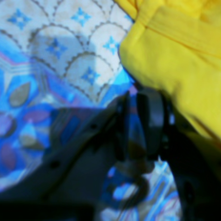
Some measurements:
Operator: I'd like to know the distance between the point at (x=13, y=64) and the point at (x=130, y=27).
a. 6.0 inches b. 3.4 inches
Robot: b
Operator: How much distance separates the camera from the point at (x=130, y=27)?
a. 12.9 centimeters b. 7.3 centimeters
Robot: a
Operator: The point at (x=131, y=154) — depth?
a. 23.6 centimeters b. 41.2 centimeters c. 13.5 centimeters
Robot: c
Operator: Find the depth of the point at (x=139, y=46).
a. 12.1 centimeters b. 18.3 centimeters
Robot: a
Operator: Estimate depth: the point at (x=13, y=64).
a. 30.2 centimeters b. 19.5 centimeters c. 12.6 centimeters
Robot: c
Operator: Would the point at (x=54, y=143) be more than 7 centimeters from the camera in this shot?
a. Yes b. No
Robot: a
